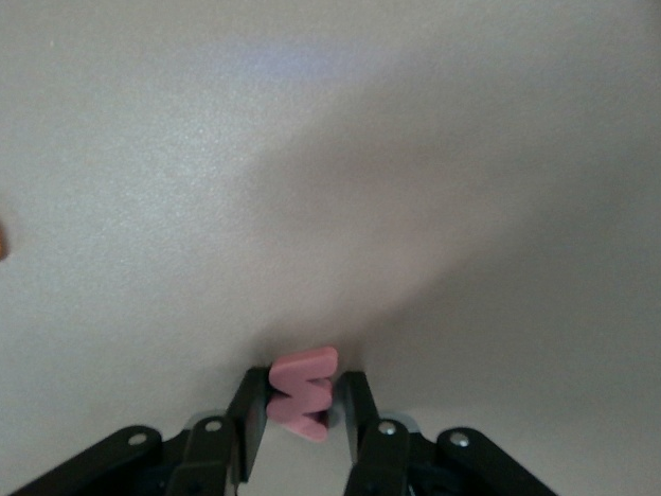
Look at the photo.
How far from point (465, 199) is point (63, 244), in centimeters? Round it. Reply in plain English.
The distance of point (63, 244) from point (465, 199) is about 14 centimeters.

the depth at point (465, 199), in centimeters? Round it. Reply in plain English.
In camera coordinates, point (465, 199) has a depth of 14 centimeters.

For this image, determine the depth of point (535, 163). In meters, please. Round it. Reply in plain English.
Point (535, 163) sits 0.13 meters from the camera.

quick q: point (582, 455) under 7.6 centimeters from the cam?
Nope.

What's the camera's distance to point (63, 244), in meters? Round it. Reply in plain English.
The range from the camera to point (63, 244) is 0.15 meters.

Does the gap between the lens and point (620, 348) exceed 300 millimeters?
Nope.

